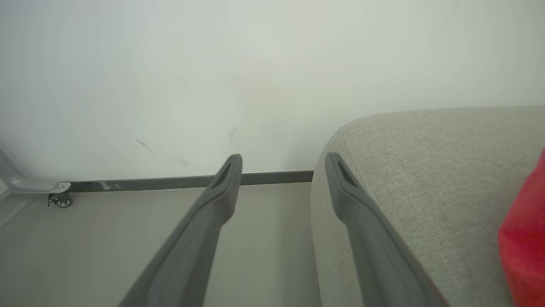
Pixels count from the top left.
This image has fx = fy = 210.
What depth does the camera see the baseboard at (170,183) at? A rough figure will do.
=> It's about 68cm away.
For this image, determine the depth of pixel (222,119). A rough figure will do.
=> About 55cm.
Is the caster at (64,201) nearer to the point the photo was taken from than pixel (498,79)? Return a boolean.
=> False
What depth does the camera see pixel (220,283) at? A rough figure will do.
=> Roughly 45cm from the viewpoint.
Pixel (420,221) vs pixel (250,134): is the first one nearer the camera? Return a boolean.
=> True
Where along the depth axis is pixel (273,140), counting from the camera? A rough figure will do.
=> About 59cm from the camera.
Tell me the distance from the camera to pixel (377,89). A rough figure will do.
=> The camera is 50cm from pixel (377,89).
